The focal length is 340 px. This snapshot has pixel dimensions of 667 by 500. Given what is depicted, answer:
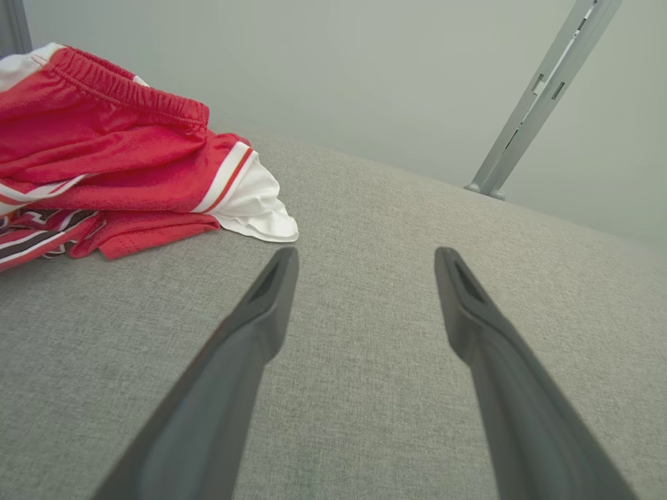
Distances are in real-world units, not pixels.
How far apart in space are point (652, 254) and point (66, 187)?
2.266 feet

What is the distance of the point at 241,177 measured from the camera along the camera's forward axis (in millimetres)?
254

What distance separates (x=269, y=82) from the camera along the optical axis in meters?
0.67

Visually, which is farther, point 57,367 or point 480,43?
point 480,43

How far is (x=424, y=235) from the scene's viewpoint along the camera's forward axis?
1.087 ft

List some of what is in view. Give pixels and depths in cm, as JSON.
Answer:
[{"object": "garment", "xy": [71, 174], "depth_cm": 20.6}]

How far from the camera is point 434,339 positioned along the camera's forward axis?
0.24 meters

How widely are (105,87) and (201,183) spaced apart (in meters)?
0.08

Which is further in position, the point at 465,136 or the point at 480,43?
the point at 465,136

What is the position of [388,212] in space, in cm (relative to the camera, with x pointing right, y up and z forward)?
(5.7, 3.9, 34.7)

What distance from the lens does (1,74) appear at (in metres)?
0.17

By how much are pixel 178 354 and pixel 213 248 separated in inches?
3.31

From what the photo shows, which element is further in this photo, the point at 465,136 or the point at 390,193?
the point at 465,136

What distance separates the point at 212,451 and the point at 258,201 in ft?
0.72

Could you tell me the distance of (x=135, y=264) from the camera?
9.11 inches

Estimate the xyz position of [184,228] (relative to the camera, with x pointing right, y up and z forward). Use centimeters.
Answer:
(-10.6, 1.5, 25.0)

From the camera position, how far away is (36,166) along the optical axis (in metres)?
0.20

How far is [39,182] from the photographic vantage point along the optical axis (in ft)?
0.68
